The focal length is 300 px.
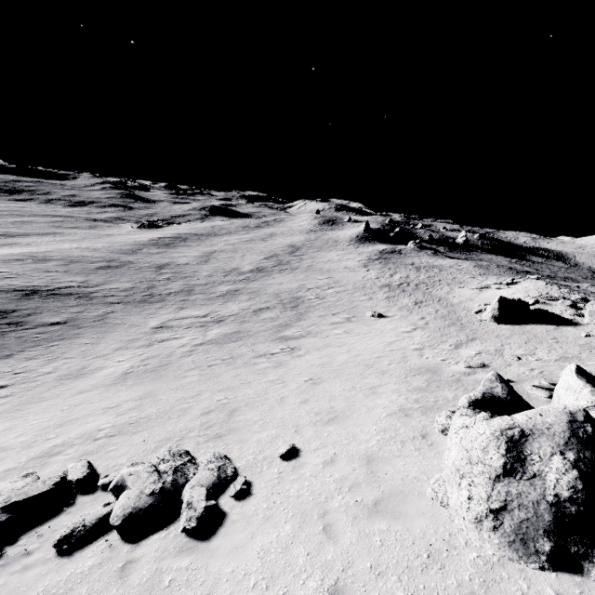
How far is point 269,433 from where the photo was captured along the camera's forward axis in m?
10.7

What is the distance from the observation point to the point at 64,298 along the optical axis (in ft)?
101

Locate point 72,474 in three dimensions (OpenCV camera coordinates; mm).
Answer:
(-6527, 5149, 8648)

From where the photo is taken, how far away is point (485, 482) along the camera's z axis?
6188mm

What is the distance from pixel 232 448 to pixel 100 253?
56928mm

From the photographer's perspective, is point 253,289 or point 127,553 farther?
point 253,289

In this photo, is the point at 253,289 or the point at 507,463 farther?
the point at 253,289

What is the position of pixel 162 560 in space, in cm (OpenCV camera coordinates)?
(-280, 543, 615)

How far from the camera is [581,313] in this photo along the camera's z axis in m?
24.2

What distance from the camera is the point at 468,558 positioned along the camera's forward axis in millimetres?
5625

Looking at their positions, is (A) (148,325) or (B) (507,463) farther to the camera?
(A) (148,325)

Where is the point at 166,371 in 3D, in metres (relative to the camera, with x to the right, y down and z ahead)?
(-7.84, 4.44, 17.86)

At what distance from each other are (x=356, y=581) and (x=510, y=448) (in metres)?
4.02

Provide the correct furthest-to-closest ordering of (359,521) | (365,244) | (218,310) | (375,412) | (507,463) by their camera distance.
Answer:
(365,244) > (218,310) > (375,412) > (359,521) > (507,463)

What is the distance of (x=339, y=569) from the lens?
5625 mm

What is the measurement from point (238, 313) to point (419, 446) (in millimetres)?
24944

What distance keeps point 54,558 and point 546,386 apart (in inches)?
674

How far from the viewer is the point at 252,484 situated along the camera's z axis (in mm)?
8164

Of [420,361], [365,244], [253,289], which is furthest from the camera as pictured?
[365,244]

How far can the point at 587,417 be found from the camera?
249 inches

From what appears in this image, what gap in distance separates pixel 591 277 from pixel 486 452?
102206 mm

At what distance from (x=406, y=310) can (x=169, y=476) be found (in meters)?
27.2

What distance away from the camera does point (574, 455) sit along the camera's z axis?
584 centimetres
